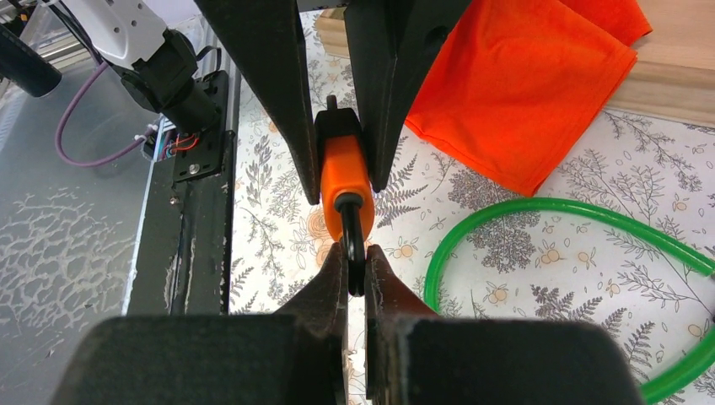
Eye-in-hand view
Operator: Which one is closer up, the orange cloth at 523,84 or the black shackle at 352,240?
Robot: The black shackle, it seems.
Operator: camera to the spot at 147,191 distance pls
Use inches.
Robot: Depth: 19.6 inches.
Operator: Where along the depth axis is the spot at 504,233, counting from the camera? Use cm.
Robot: Depth: 34.7 centimetres.
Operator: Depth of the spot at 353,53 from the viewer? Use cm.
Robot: About 14.6 centimetres from the camera.
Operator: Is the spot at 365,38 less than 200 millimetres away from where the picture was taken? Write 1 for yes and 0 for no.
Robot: 1
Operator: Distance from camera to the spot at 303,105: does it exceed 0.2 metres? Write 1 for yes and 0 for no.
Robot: 0
